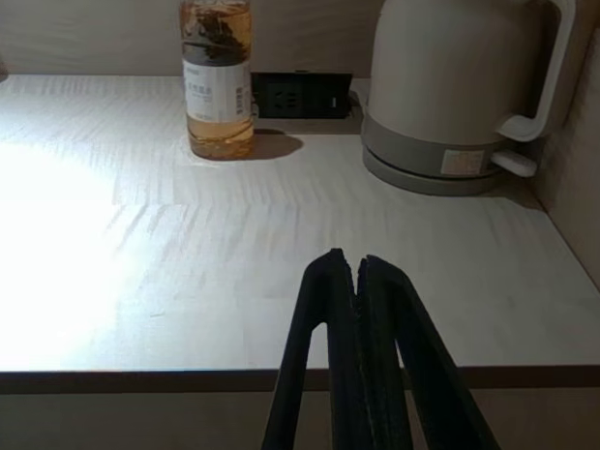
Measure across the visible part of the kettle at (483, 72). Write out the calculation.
True span ≈ 16.6 cm
Endpoints: (374, 57), (574, 85)
Span in pixels = sqrt((574 - 374)^2 + (85 - 57)^2) = 202 px
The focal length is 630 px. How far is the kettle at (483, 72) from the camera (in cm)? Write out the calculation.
Distance = focal length * true span / span in pixels = 630 * 16.6 / 202 = 51.8 cm
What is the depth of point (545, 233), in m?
0.511
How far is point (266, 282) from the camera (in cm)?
45.1
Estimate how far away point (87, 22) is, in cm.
73.2
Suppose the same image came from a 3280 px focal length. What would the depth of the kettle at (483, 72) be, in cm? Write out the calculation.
Distance = focal length * true span / span in pixels = 3280 * 16.6 / 202 = 269.5 cm
